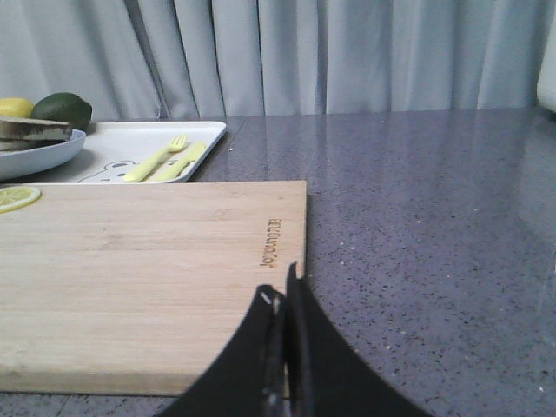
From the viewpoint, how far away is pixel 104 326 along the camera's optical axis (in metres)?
0.234

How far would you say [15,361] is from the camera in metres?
0.213

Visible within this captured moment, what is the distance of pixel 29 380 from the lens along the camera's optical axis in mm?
211

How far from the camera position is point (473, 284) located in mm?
276

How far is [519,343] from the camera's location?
227 mm

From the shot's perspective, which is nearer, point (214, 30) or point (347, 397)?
point (347, 397)

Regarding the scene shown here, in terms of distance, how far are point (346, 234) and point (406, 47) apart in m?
0.473

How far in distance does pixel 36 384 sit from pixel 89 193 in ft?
0.759

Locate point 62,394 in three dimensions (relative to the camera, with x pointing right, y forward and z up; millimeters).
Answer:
(-105, 214, -97)

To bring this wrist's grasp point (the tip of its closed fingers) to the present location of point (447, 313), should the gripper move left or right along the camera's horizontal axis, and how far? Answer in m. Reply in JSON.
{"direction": "right", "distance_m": 0.098}

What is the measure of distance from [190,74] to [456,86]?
0.457m

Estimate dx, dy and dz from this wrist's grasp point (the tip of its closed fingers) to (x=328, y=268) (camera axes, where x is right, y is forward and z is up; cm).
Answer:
(3.5, 18.4, -1.7)

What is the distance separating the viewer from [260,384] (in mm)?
69

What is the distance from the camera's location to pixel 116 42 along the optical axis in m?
0.730

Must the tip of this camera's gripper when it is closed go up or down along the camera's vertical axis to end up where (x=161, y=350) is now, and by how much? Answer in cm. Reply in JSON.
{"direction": "down", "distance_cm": 4.4}

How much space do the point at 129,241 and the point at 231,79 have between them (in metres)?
0.493

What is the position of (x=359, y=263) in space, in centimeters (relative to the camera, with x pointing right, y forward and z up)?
(6.0, 30.5, -4.6)

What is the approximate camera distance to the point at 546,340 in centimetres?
22.8

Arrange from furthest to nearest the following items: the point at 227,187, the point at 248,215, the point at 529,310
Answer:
the point at 227,187
the point at 248,215
the point at 529,310

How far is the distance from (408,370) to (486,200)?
23.7 cm

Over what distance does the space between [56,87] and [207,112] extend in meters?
0.276

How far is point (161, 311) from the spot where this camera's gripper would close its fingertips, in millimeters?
145

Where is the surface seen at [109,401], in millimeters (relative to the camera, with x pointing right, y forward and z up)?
(-79, 207, -98)

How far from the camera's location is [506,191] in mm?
410

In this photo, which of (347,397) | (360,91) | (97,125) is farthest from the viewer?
(360,91)

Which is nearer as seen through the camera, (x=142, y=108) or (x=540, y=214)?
(x=540, y=214)

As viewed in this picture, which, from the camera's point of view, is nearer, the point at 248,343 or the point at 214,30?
the point at 248,343
